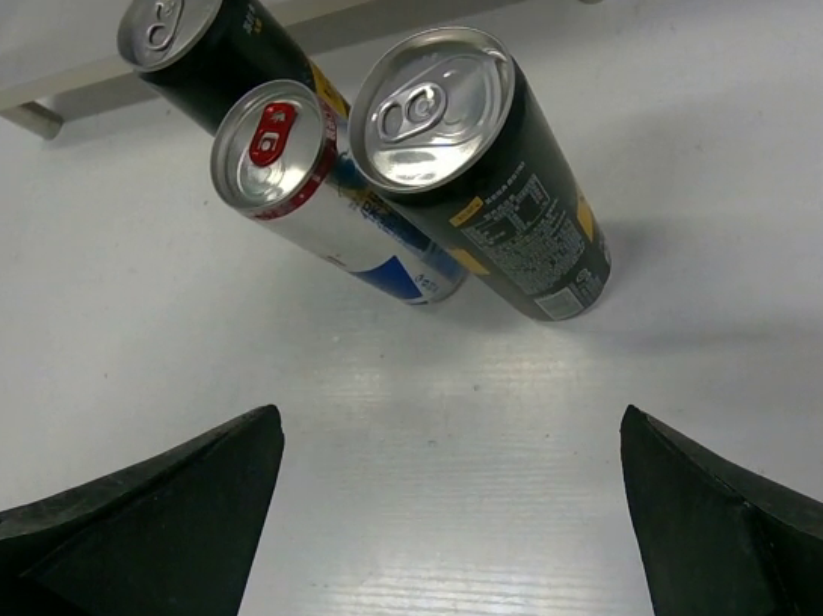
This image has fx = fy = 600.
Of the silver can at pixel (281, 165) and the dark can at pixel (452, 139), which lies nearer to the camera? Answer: The dark can.
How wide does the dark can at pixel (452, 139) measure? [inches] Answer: 2.1 inches.
